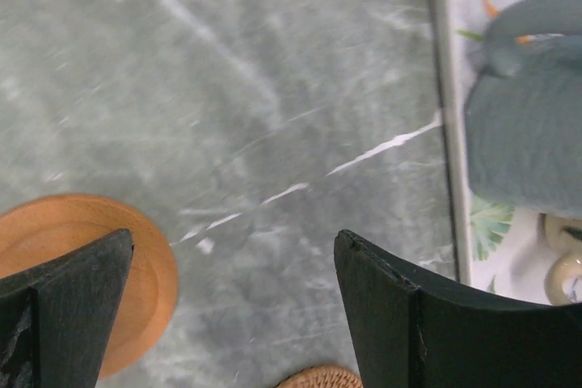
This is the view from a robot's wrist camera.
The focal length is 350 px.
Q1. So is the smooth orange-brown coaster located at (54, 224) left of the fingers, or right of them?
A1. left

